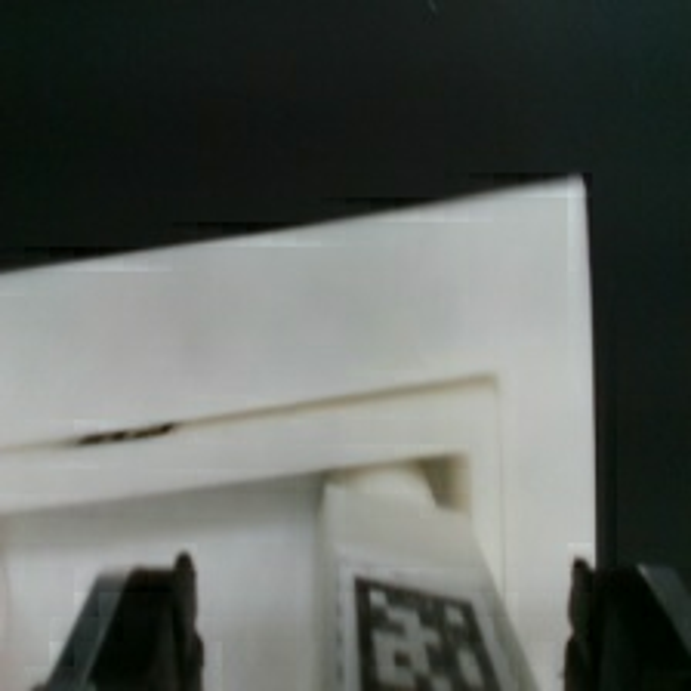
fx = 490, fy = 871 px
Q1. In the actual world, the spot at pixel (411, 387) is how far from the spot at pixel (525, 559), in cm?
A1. 3.2 centimeters

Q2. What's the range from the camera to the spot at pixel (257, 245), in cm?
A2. 9.6 centimeters

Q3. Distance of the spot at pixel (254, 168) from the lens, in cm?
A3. 12.3 centimeters

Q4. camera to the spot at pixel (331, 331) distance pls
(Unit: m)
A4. 0.098 meters

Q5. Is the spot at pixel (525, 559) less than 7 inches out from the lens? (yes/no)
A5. yes

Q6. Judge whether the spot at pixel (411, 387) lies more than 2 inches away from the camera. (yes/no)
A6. yes

